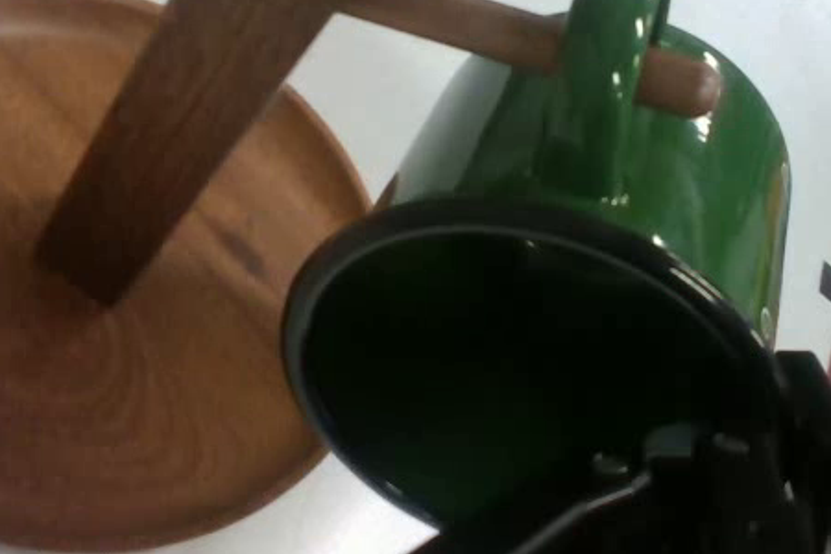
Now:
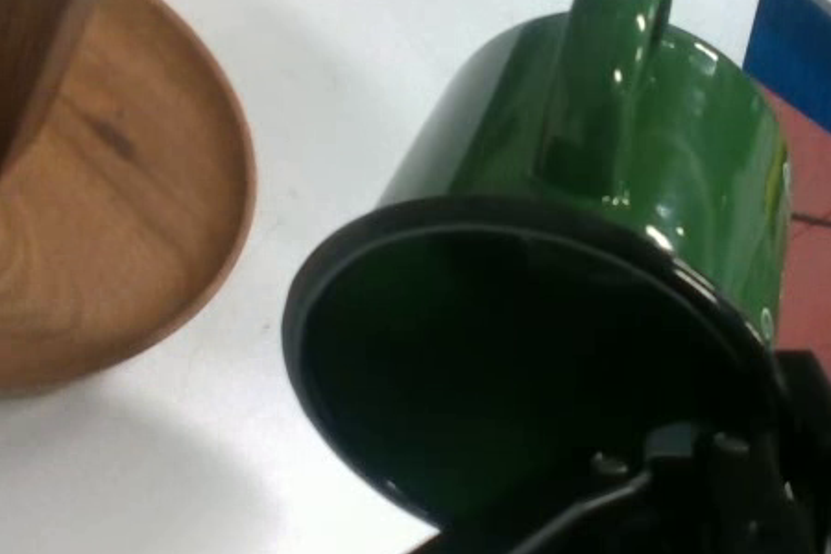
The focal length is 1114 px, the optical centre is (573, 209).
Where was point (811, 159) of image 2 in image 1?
out of view
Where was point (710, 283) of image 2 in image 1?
moved
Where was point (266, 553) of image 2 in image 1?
out of view
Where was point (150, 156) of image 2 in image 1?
[278, 269]
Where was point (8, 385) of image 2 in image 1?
[119, 546]
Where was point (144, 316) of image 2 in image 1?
[266, 459]
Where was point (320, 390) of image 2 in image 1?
on the gripper
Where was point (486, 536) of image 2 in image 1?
on the gripper
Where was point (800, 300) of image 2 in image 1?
out of view
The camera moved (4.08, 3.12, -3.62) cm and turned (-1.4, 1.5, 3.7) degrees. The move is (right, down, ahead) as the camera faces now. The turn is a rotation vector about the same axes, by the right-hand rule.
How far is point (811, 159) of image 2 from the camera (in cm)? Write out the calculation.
Same point in image 1: out of view, so can't triangulate
Depth by eye: about 109.9 cm
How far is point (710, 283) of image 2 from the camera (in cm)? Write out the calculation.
Same point in image 1: it moved, so can't triangulate
Depth by eye: about 15.2 cm
